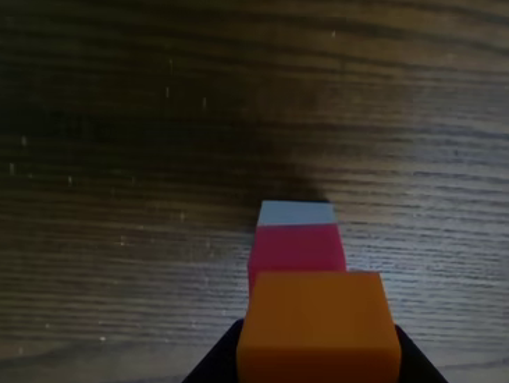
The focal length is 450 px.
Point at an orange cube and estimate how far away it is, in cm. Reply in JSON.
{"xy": [319, 353], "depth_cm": 7.2}
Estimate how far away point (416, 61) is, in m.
0.16
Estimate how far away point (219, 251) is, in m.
0.17
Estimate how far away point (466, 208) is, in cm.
17.0
